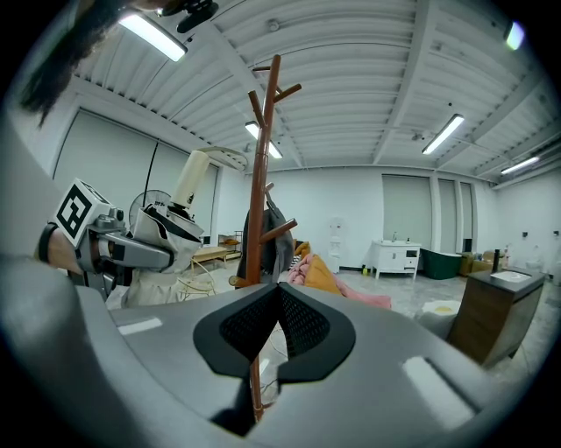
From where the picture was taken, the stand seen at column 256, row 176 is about 1.0 ft away.
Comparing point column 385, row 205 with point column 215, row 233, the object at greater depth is point column 215, row 233.
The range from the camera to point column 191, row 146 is 7.8 ft.
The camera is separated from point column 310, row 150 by 9.5 ft.
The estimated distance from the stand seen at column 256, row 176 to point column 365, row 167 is 11.9 ft.
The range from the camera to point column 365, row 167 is 9.6 ft.
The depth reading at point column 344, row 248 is 9.7 ft.
